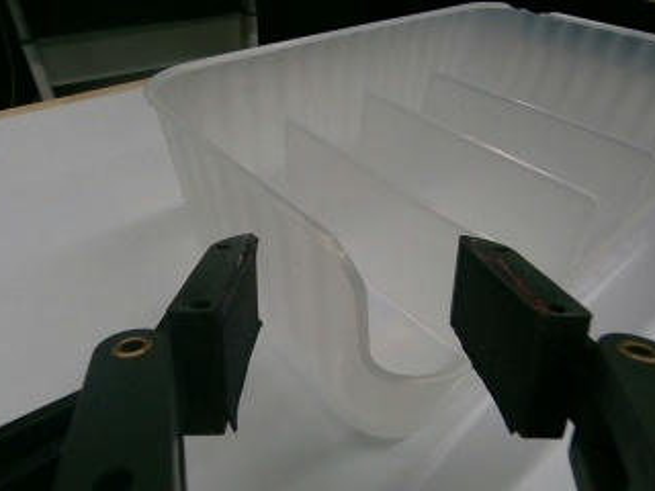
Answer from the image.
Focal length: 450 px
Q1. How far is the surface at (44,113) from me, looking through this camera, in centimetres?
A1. 33.8 cm

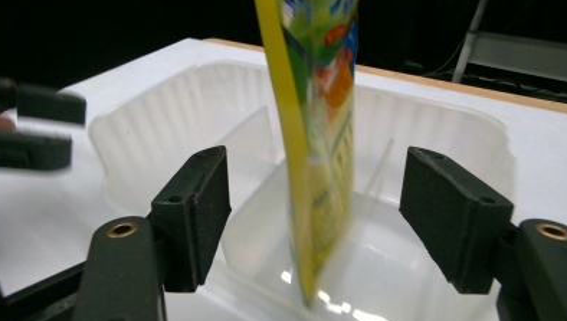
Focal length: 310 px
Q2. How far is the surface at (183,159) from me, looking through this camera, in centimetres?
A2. 26.7 cm

